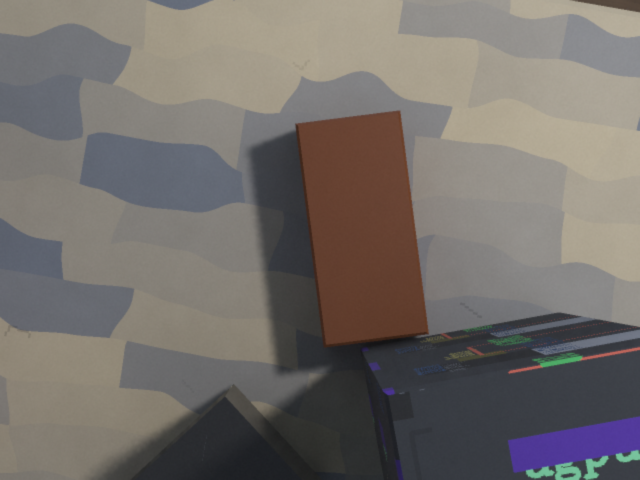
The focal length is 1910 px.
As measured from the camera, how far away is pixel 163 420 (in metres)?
0.582

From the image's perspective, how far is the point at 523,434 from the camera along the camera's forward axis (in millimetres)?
375

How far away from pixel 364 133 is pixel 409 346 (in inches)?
2.58

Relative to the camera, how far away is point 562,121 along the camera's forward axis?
1.914ft

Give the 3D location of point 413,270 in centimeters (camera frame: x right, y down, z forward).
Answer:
(2.7, 0.9, 55.8)

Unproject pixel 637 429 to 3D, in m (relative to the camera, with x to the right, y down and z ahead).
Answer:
(0.062, 0.037, 0.375)

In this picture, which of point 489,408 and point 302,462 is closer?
point 489,408

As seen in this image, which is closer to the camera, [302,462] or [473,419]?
[473,419]

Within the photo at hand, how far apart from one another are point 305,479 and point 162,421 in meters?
0.065

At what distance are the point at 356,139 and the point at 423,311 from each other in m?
0.054

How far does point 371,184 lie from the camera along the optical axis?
1.830ft

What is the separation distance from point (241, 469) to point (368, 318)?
0.205 feet

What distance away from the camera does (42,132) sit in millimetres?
583

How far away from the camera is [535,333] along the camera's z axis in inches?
19.18

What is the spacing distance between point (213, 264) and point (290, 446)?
0.197 feet

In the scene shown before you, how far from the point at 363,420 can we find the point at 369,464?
0.53 inches

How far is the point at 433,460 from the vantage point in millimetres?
375

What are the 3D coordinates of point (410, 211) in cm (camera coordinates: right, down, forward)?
(2.6, -0.8, 55.8)

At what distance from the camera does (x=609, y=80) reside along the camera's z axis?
1.915ft

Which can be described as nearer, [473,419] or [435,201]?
[473,419]

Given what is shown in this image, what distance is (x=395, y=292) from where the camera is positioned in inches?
21.95
